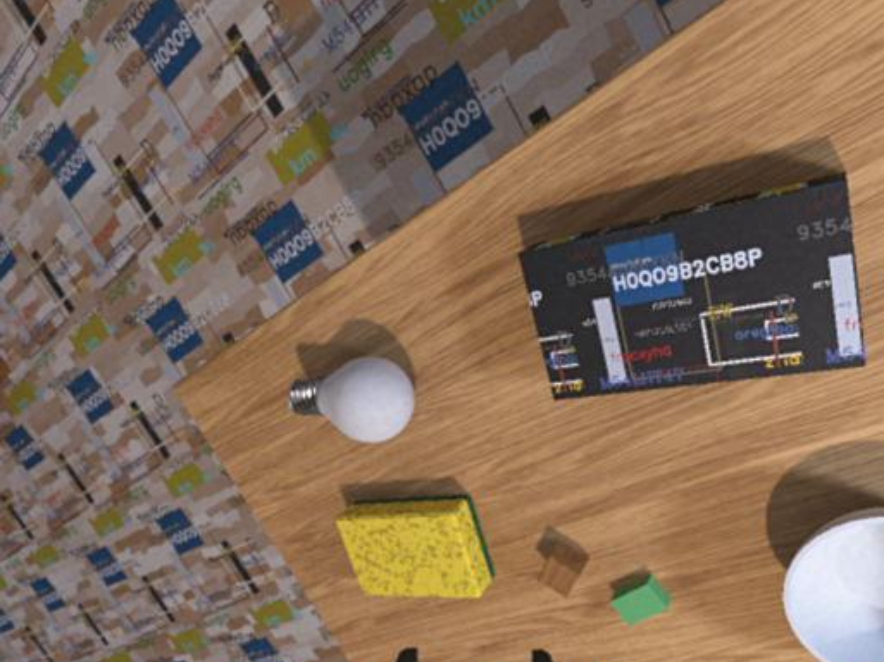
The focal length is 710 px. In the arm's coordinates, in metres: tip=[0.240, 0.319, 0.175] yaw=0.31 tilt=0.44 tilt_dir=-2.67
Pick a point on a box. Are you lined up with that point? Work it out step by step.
Box: at (702, 293)
Where the gripper would land: (686, 331)
Error right in the picture ≈ 0.005 m
Error up in the picture ≈ 0.019 m
Picture right, in the arm's axes = (cos(yaw), sin(yaw)) = (cos(0.31), sin(0.31)) = (0.952, 0.305)
Picture up, in the arm's axes = (-sin(yaw), cos(yaw)) = (-0.305, 0.952)
Move = error right × picture right + error up × picture up = 0.005 × (0.952, 0.305) + 0.019 × (-0.305, 0.952) = (-0.001, 0.020) m
New position = tip + move = (0.240, 0.319) + (-0.001, 0.020) = (0.239, 0.339) m
Length of the move = √((-0.001)² + 0.020²) = 0.02002 m
Lined up (within 0.02 m)? 0.02002 ≥ 0.02, so no
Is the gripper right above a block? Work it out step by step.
Block: at (640, 600)
Where the gripper would land: (686, 331)
Error right in the picture ≈ -0.005 m
Error up in the picture ≈ -0.184 m
Picture right, in the arm's axes = (cos(yaw), sin(yaw)) = (cos(0.31), sin(0.31)) = (0.952, 0.305)
Picture up, in the arm's axes = (-sin(yaw), cos(yaw)) = (-0.305, 0.952)
Move = error right × picture right + error up × picture up = -0.005 × (0.952, 0.305) + (-0.184) × (-0.305, 0.952) = (0.051, -0.177) m
New position = tip + move = (0.240, 0.319) + (0.051, -0.177) = (0.291, 0.142) m
Length of the move = √(0.051² + (-0.177)²) = 0.184 m
Lined up (within 0.02 m)? 0.184 ≥ 0.02, so no
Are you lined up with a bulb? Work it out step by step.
Bulb: at (359, 399)
Where the gripper would land: (686, 331)
Error right in the picture ≈ -0.181 m
Error up in the picture ≈ -0.065 m
Picture right, in the arm's axes = (cos(yaw), sin(yaw)) = (cos(0.31), sin(0.31)) = (0.952, 0.305)
Picture up, in the arm's axes = (-sin(yaw), cos(yaw)) = (-0.305, 0.952)
Move = error right × picture right + error up × picture up = -0.181 × (0.952, 0.305) + (-0.065) × (-0.305, 0.952) = (-0.152, -0.117) m
New position = tip + move = (0.240, 0.319) + (-0.152, -0.117) = (0.088, 0.202) m
Length of the move = √((-0.152)² + (-0.117)²) = 0.192 m
Lined up (within 0.02 m)? 0.192 ≥ 0.02, so no
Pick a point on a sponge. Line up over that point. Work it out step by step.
Sponge: at (417, 547)
Where the gripper would land: (686, 331)
Error right in the picture ≈ -0.157 m
Error up in the picture ≈ -0.181 m
Picture right, in the arm's axes = (cos(yaw), sin(yaw)) = (cos(0.31), sin(0.31)) = (0.952, 0.305)
Picture up, in the arm's axes = (-sin(yaw), cos(yaw)) = (-0.305, 0.952)
Move = error right × picture right + error up × picture up = -0.157 × (0.952, 0.305) + (-0.181) × (-0.305, 0.952) = (-0.094, -0.220) m
New position = tip + move = (0.240, 0.319) + (-0.094, -0.220) = (0.146, 0.099) m
Length of the move = √((-0.094)² + (-0.220)²) = 0.239 m
Lined up already (within 0.02 m)? 0.239 ≥ 0.02, so no
